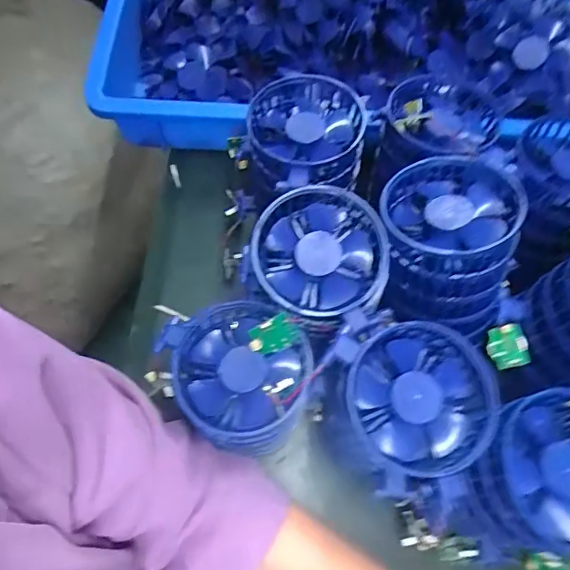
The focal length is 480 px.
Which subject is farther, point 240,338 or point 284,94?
point 284,94

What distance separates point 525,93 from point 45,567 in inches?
20.96

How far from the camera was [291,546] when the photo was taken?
31.4 centimetres

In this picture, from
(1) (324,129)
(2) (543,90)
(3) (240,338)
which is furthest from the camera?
(2) (543,90)

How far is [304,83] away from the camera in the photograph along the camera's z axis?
38.8 centimetres

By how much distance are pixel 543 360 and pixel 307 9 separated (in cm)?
39.6

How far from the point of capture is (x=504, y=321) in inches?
14.36

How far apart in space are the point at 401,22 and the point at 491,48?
0.097 meters

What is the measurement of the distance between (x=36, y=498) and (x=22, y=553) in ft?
0.072

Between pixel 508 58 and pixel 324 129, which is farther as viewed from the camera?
pixel 508 58

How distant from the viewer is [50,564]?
21.7 centimetres

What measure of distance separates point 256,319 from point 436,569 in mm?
249

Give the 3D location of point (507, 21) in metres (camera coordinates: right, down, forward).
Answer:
(0.217, -0.258, 0.468)

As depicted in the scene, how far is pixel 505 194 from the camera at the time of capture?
329 mm

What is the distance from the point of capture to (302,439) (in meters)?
0.413

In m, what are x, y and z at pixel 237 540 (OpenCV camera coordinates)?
(-0.032, 0.171, 0.321)

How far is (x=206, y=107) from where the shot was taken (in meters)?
0.453

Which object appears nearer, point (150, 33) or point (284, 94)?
point (284, 94)

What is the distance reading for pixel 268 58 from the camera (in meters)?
0.516

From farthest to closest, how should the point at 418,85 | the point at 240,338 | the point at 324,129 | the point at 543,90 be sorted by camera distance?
1. the point at 543,90
2. the point at 418,85
3. the point at 324,129
4. the point at 240,338

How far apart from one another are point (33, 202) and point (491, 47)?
35.93 inches

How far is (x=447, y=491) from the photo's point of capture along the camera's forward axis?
312 millimetres

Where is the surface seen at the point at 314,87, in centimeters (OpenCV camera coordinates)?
(2.4, -16.1, 39.1)
